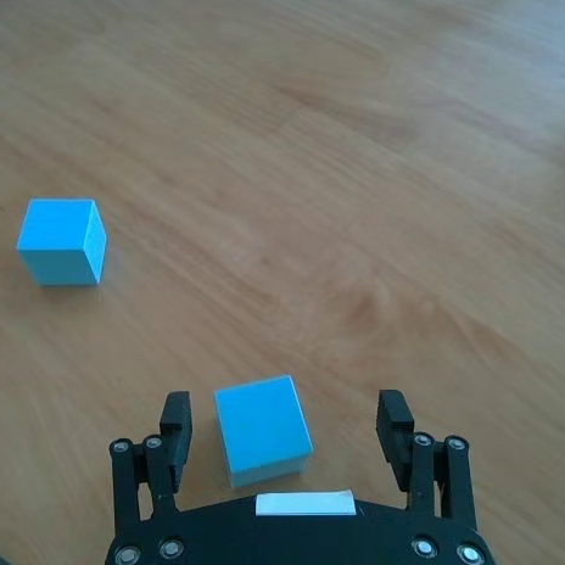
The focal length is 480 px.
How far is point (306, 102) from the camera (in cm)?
32.0
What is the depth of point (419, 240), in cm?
25.8
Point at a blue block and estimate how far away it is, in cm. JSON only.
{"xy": [264, 430], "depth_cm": 17.1}
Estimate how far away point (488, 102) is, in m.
0.325
